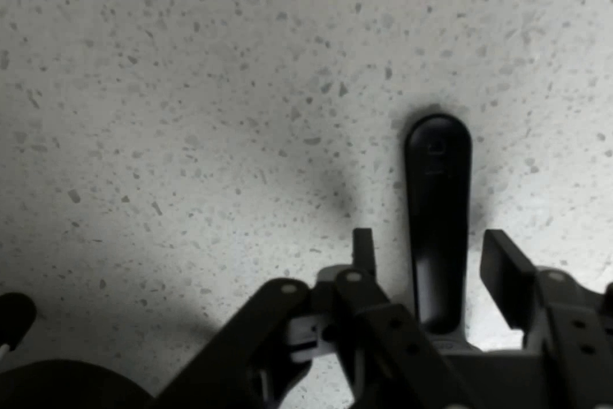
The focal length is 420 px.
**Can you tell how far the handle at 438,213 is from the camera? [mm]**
The camera is 155 mm from the handle at 438,213.

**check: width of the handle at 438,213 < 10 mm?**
no

